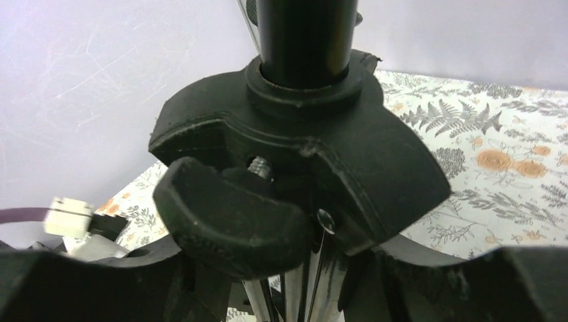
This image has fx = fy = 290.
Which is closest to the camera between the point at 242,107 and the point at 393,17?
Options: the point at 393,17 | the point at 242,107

the point at 242,107

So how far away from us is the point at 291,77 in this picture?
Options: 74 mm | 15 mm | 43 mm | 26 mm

74 mm

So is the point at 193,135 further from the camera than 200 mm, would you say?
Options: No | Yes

No

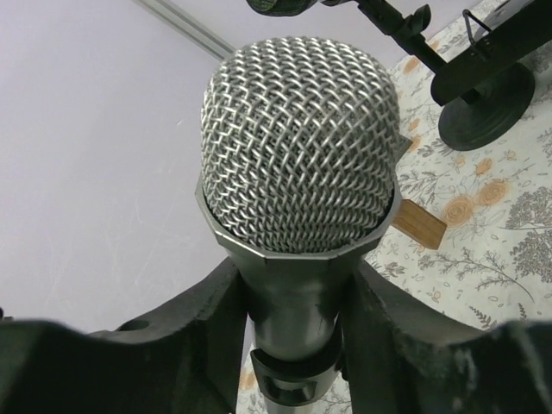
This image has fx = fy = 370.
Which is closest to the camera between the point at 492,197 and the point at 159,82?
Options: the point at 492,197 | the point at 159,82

the point at 492,197

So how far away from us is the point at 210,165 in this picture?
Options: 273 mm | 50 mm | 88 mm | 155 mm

88 mm

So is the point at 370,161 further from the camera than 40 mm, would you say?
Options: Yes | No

Yes

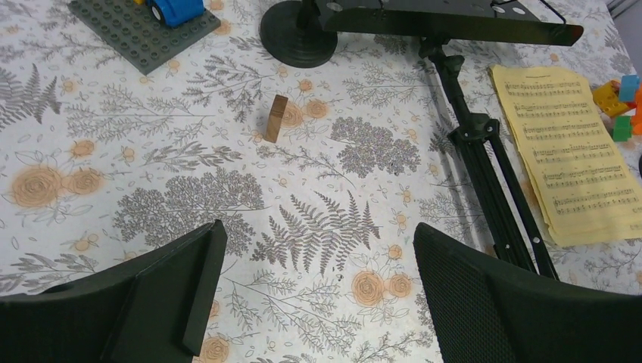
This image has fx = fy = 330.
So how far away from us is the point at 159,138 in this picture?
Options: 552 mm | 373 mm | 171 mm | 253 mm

373 mm

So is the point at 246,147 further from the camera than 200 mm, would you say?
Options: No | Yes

Yes

